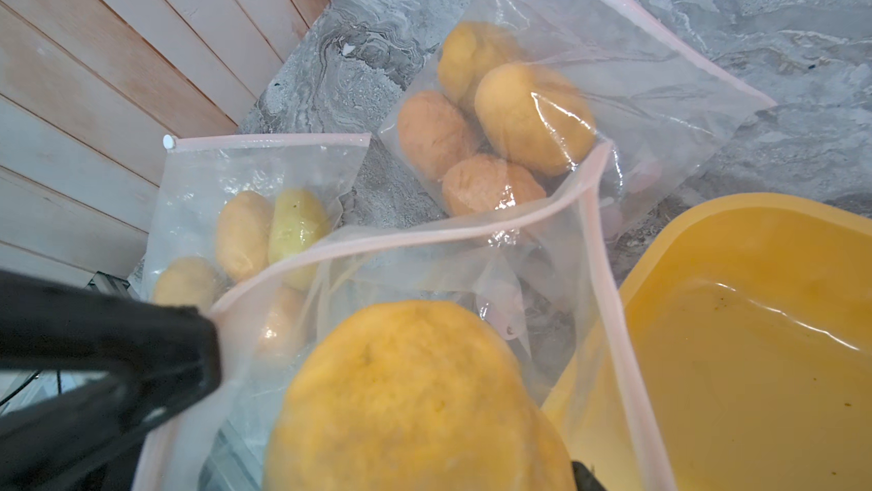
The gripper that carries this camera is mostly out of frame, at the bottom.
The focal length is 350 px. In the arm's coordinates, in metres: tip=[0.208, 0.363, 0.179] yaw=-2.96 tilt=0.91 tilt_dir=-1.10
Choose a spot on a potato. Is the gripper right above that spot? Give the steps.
Potato: pixel (414, 437)
Spot straight below the gripper: (446, 484)
Gap right in the picture: about 0.007 m, after correcting for the viewing angle (in raw pixels, the point is left of the landing spot)
Gap up in the picture: about 0.011 m
Picture right, in the arm's axes = (cos(yaw), sin(yaw)) = (cos(-2.96), sin(-2.96)) = (-0.984, -0.181)
Picture up, in the arm's axes = (-sin(yaw), cos(yaw)) = (0.181, -0.984)
Move = gap right * picture right + gap up * picture up = 0.007 * (-0.984, -0.181) + 0.011 * (0.181, -0.984) = (-0.005, -0.012) m
Goal = tip + move = (0.208, 0.363) + (-0.005, -0.012) = (0.203, 0.351) m
Length of the move = sqrt((-0.005)^2 + (-0.012)^2) = 0.013 m
Lined up (within 0.02 m)? 0.013 < 0.02, so yes
